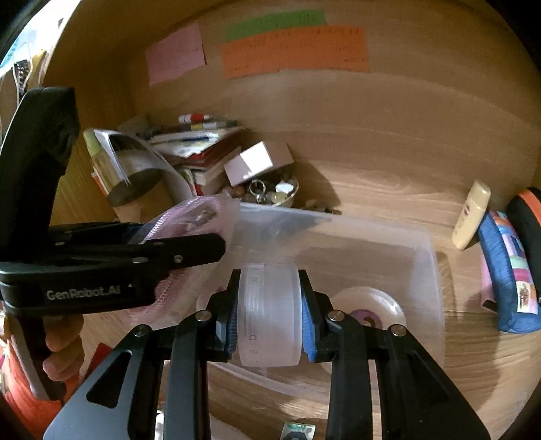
<question>Would you mind estimating how wide the white box at column 267, row 156 is? Round it.</question>
<answer>Close to 4 centimetres.</answer>
